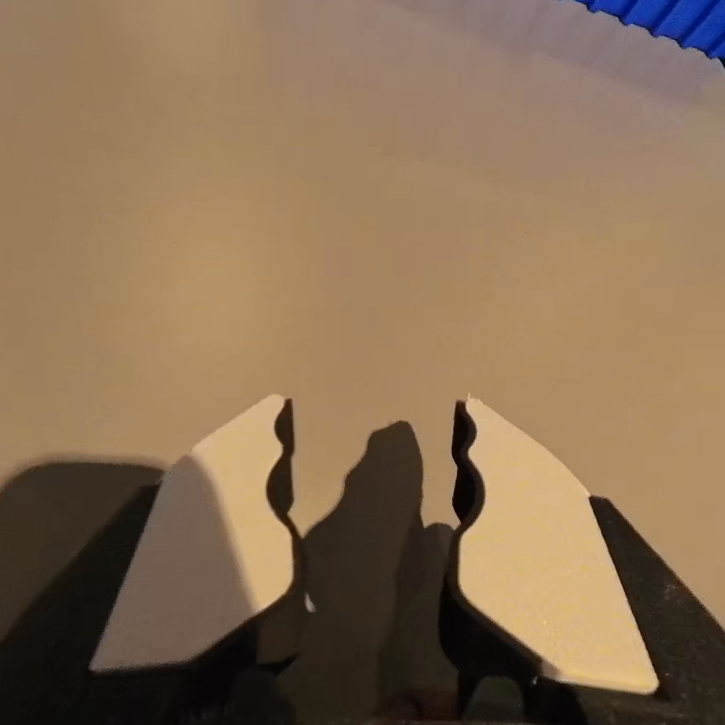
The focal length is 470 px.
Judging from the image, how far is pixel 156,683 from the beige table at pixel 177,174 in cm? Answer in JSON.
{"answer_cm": 18.7}
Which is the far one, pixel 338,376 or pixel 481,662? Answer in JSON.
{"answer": "pixel 338,376"}
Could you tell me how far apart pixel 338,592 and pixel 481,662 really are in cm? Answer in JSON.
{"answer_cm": 8.4}
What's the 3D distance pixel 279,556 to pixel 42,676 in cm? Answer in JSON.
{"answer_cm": 3.4}
